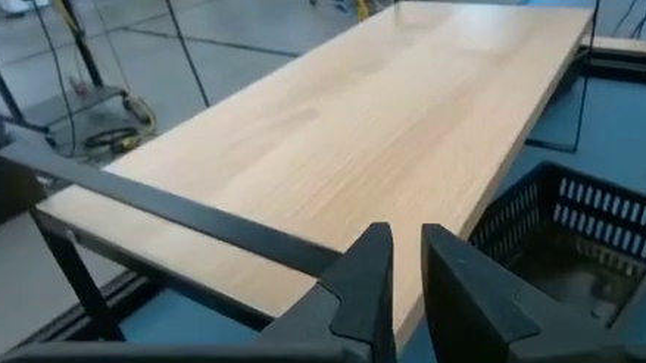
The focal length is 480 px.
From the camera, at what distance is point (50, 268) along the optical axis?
6.053 feet

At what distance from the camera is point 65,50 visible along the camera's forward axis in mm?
3606

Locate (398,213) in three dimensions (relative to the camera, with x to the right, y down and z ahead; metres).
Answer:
(0.032, 0.014, 0.201)

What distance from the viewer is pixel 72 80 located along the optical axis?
3.189 metres

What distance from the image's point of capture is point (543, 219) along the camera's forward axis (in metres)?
0.384

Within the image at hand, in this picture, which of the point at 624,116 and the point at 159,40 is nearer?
the point at 624,116

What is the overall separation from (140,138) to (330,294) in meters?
2.724

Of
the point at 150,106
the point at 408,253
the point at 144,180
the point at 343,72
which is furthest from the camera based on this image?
the point at 150,106

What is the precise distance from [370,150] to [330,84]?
0.326 feet

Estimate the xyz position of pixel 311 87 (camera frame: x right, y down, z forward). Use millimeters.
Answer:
(-8, -65, 329)

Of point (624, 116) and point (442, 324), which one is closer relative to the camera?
point (442, 324)

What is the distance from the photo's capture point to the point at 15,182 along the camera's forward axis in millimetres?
2120

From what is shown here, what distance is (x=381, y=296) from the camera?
0.073 meters

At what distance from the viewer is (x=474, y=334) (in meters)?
0.069

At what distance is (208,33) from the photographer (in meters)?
3.884

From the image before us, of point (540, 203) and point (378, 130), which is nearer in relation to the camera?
point (378, 130)

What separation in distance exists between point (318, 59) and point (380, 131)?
0.135 m

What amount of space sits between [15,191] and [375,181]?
2325 mm

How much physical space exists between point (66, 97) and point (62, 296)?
5.345ft

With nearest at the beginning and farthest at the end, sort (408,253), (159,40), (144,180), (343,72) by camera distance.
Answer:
1. (408,253)
2. (144,180)
3. (343,72)
4. (159,40)

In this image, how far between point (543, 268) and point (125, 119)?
2.829 meters

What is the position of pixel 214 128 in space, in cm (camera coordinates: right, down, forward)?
(-6.5, -3.2, 29.4)

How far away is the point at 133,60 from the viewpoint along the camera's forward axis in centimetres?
364.1
